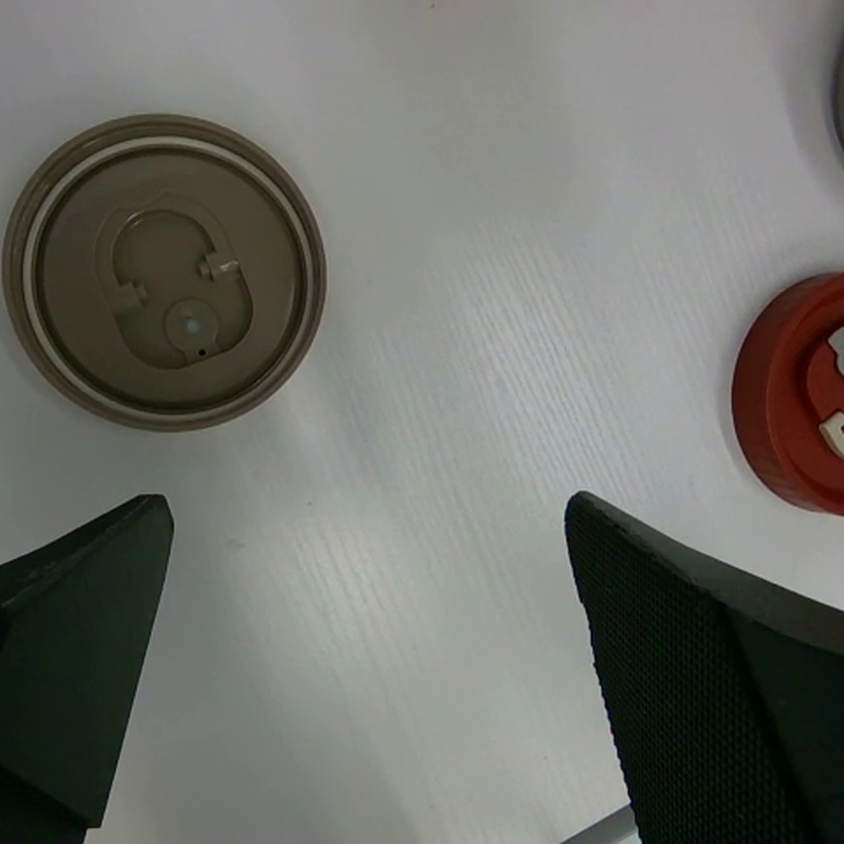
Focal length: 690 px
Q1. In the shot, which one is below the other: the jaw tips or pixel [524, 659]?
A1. pixel [524, 659]

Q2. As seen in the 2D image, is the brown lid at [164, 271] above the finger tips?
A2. yes

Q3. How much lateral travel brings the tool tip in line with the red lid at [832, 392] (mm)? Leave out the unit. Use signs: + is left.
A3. -210

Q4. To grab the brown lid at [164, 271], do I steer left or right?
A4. left

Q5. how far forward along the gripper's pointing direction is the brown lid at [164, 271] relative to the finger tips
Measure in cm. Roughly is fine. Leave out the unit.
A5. 13

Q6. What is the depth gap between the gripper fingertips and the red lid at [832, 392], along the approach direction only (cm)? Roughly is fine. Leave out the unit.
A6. 13

